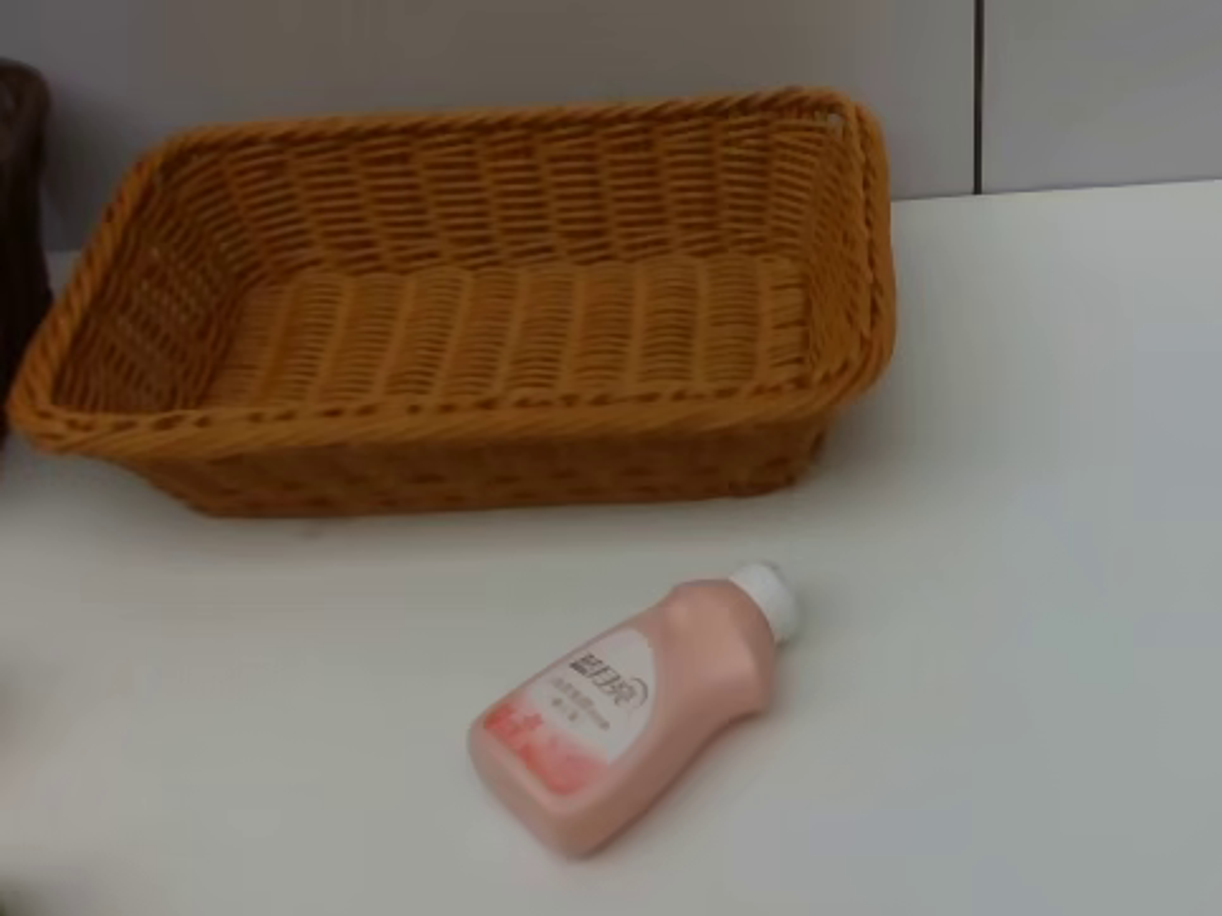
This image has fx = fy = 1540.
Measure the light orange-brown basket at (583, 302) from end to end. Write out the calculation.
Real size ≈ 28.9 cm
Edge pixels: (37, 338), (892, 284)
Size in the image = √((892 − 37)² + (338 − 284)²) = 857 px
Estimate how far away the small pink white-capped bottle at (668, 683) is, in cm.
49.0
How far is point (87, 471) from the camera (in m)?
0.589
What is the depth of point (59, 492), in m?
0.582
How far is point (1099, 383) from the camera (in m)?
0.592
